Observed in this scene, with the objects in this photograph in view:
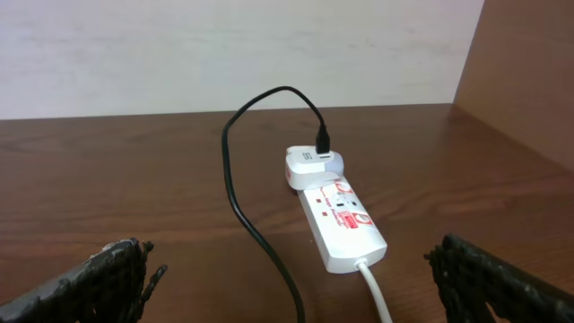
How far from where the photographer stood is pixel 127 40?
0.512m

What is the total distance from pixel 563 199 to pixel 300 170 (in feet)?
1.223

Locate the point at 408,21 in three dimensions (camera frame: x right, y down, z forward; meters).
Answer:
(0.254, -0.283, 0.590)

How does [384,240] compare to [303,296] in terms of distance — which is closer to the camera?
[303,296]

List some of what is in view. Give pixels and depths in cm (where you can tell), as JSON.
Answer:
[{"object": "cable", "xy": [230, 194]}, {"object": "socket", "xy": [345, 220], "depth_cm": 31.1}]

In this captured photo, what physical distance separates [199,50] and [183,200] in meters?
0.311

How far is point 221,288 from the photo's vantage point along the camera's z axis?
0.881 ft

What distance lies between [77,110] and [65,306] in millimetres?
621

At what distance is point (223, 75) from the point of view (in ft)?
1.891

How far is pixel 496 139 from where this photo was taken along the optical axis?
549 millimetres

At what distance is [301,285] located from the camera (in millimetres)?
273

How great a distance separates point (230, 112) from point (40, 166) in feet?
1.071

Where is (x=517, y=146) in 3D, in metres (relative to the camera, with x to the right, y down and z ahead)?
(0.427, -0.025, 0.527)

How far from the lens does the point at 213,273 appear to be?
0.926ft

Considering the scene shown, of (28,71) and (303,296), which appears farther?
(28,71)

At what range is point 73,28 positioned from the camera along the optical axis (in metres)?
0.486

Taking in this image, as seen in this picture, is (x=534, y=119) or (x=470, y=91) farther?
(x=470, y=91)

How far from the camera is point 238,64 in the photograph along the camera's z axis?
22.45 inches
